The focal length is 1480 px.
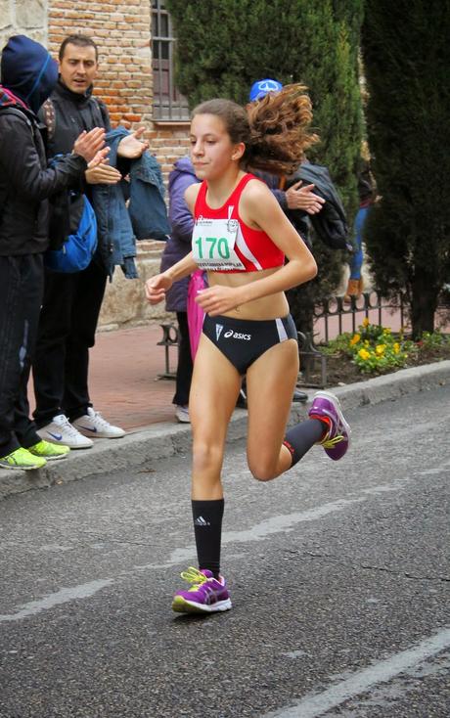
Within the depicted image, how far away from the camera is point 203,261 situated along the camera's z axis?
18.6 ft

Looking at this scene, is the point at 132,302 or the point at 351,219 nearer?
the point at 351,219

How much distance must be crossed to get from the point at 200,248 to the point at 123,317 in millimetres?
8955

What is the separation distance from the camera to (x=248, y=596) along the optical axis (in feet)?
18.5

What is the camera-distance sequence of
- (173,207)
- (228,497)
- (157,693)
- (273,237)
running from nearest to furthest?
1. (157,693)
2. (273,237)
3. (228,497)
4. (173,207)

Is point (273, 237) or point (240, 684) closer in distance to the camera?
point (240, 684)

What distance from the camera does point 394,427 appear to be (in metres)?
9.41

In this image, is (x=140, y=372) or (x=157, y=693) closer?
(x=157, y=693)

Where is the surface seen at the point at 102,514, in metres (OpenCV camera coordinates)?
(-0.59, 0.75, 7.14)

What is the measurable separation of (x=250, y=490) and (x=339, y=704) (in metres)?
3.20

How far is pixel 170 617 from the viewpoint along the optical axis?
5395 millimetres

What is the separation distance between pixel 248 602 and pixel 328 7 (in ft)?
20.2

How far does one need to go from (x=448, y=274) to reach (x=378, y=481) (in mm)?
5236

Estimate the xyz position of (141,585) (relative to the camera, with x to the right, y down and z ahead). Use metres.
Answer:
(-0.33, 0.89, 5.80)

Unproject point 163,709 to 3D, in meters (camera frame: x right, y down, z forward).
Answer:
(-0.18, 1.05, 4.42)

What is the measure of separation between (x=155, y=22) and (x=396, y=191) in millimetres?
4193

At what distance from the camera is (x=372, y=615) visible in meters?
5.31

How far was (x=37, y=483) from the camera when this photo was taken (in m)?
7.77

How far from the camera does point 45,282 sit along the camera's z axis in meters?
8.23

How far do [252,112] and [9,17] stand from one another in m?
8.33

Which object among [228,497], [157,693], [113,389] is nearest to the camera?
[157,693]

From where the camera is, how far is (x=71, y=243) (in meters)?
7.93

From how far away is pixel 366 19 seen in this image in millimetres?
12203
